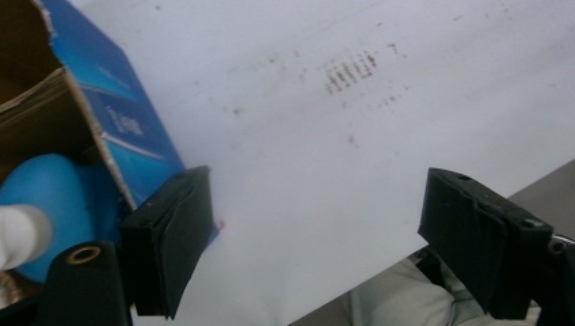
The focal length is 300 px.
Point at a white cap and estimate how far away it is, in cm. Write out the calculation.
Location: (21, 235)
Endpoints: (25, 204), (25, 262)
Apparent span = 262 − 204 = 58 px
Real span ≈ 3.1 cm
Depth = focal length × real span ÷ apparent span = 300 × 3.1 ÷ 58 = 16.0 cm
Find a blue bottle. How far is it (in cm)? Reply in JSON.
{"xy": [52, 197], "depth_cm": 17.8}
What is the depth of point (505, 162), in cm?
38.0
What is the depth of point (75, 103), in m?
0.220
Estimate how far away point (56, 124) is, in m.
0.233
